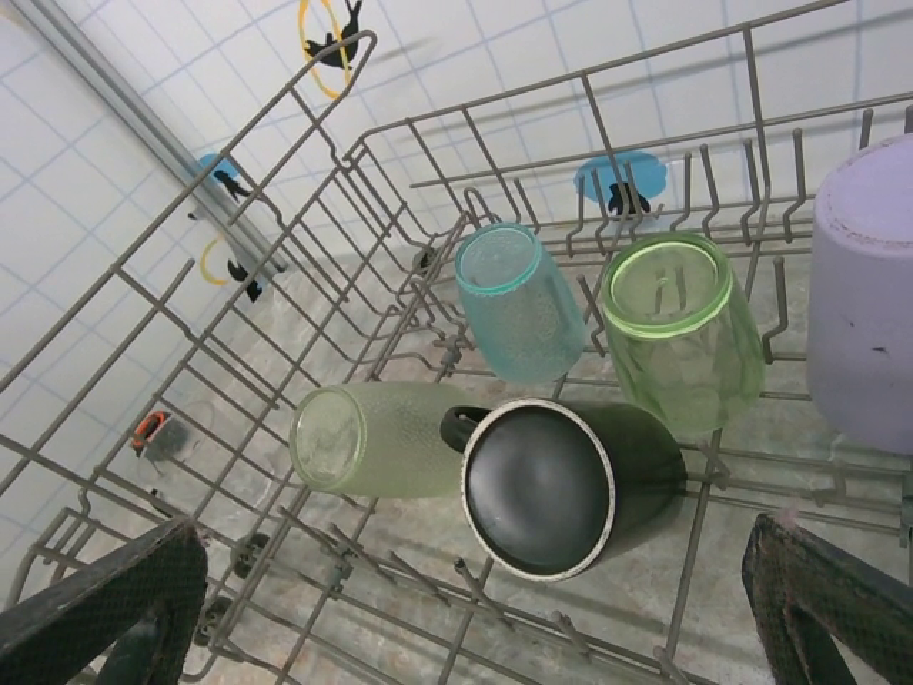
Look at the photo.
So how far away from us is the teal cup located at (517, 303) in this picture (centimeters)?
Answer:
32.7 cm
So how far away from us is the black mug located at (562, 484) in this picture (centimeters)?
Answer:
24.0 cm
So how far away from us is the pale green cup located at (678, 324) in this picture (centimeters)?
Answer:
26.0 cm
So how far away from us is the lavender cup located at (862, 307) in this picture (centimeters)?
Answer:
20.5 cm
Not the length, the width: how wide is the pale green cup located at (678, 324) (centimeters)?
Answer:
7.3 cm
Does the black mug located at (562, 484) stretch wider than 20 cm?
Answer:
no
